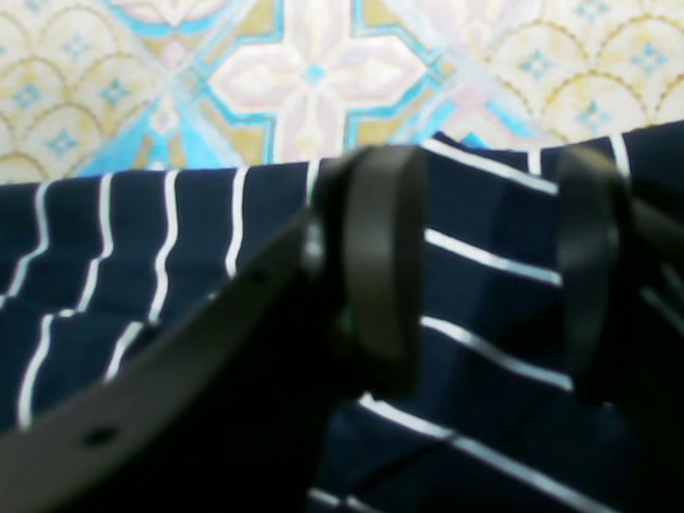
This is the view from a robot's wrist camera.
Operator: How far is the spot at [12, 369] from the spot at [216, 119]? Give it in meters.
Robot: In the real scene, the spot at [12, 369] and the spot at [216, 119] are separated by 0.10 m, point to point.
Operator: Which is the more faraway one, the spot at [66, 386] or the spot at [108, 90]?
Robot: Of the pair the spot at [66, 386] and the spot at [108, 90], the one farther out is the spot at [108, 90].
Operator: Is the spot at [12, 369] farther from the camera than the spot at [492, 213]? Answer yes or no.
Robot: Yes.
Operator: Am I right that the spot at [38, 38] is closer to the camera than the spot at [407, 438], or not? Answer yes or no.
Robot: No.
Operator: What distance separates the spot at [216, 119] from the camera? Give it in meters.
Robot: The spot at [216, 119] sits 0.24 m from the camera.
